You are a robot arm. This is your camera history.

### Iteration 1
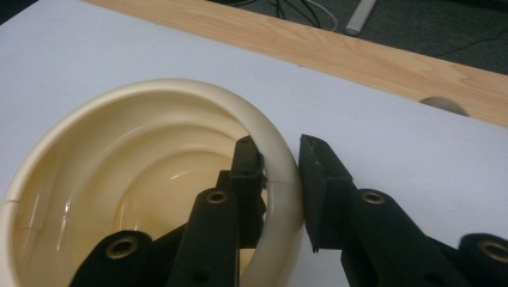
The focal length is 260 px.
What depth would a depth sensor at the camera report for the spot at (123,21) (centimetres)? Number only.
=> 34.6

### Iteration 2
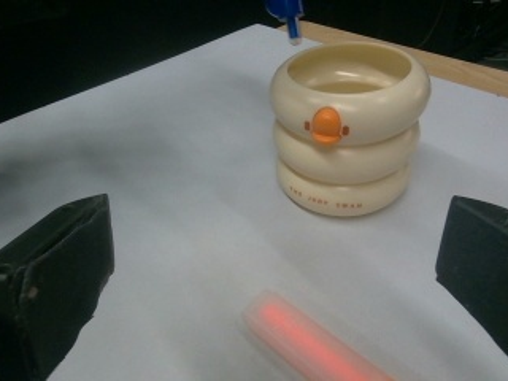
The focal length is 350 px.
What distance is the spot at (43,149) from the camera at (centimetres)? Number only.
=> 38.2
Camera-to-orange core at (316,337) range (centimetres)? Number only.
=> 18.6

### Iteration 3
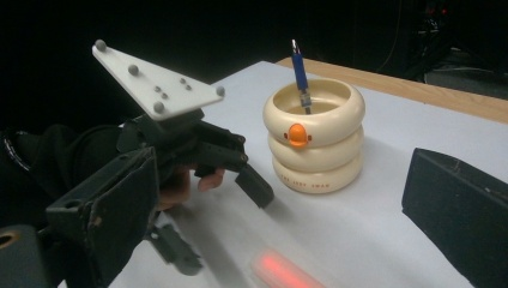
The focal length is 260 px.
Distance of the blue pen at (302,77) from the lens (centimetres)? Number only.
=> 28.7
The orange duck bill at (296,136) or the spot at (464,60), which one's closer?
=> orange duck bill at (296,136)
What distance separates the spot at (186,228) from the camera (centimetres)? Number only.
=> 28.6
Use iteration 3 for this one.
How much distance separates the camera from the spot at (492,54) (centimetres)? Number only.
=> 147.3

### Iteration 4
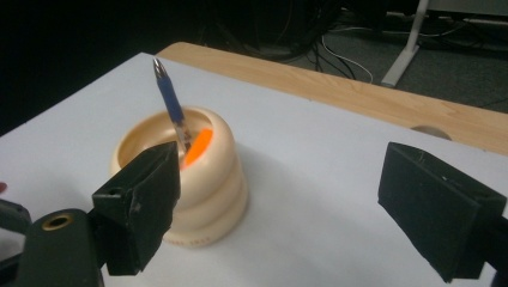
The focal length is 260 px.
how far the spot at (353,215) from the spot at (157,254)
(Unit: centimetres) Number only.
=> 18.8

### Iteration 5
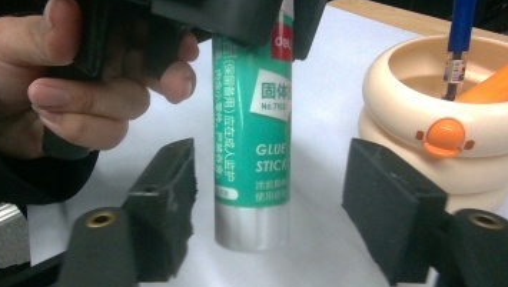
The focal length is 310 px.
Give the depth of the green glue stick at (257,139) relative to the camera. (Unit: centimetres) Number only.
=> 10.1
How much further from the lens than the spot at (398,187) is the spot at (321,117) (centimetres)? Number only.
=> 24.9
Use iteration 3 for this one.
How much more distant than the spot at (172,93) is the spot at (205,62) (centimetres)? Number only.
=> 92.3
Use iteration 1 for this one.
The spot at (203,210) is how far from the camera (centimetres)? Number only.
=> 6.4
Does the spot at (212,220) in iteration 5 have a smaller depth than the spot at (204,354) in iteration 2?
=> no
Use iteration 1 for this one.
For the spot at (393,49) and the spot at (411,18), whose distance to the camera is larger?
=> spot at (411,18)
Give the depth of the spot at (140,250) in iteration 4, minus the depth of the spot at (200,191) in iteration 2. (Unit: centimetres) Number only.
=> -23.4
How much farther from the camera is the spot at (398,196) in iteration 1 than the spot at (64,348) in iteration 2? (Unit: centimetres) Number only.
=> 13.7
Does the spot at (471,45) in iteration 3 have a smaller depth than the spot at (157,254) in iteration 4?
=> no
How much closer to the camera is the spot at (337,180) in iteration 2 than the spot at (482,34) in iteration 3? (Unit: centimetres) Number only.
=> 128.2
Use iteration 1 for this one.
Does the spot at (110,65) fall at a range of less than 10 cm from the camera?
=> no
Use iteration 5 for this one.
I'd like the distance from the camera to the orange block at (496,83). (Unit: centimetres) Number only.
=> 19.2
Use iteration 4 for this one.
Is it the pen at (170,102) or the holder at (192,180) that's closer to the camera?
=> holder
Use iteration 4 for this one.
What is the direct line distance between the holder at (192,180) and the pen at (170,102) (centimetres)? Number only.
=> 7.6
